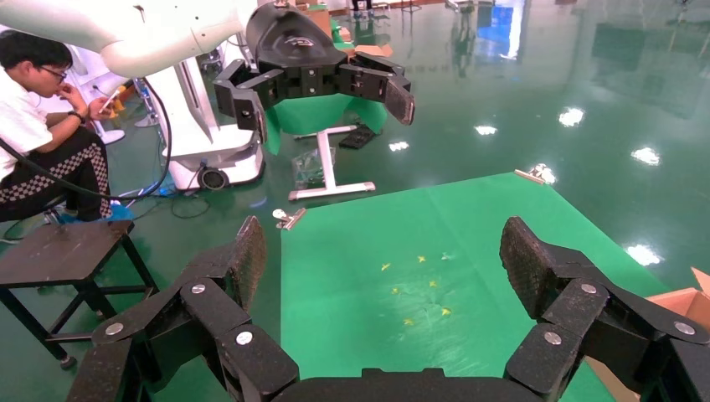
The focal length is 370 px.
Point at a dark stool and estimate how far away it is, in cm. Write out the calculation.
Location: (60, 255)
Edge pixels: (22, 323), (133, 226)
Apparent size = √((133 - 22)² + (323 - 226)²) = 147 px
True size ≈ 51.3 cm
Depth = focal length · true size / apparent size = 370 · 51.3 / 147 = 129.1 cm
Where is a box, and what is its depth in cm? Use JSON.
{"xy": [686, 301], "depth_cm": 47.6}
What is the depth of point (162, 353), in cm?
9.3
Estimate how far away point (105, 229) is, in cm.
130.5
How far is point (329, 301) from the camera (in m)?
0.59
